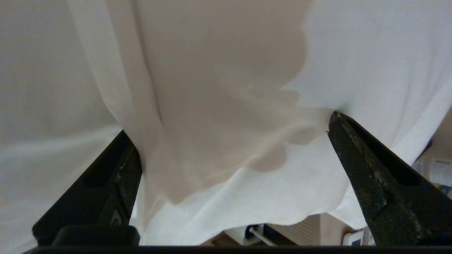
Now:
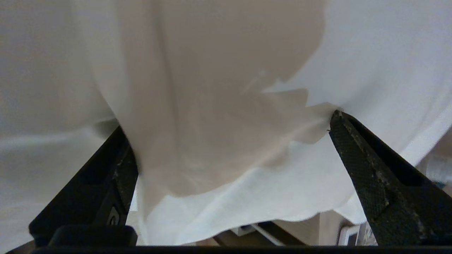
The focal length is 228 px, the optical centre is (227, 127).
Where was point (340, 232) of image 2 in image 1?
[343, 239]
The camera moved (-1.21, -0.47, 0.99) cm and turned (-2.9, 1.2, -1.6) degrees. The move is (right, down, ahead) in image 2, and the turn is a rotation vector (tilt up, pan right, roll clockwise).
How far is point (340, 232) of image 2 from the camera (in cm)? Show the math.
In image 1: (343, 239)
Lens distortion: small
Without the rotation = (343, 239) rotated by (2.9, -1.2, 1.6) degrees = (332, 227)
Shift in x = 332 - 340 = -8 px, too small to triangulate
Depth: about 44.1 cm
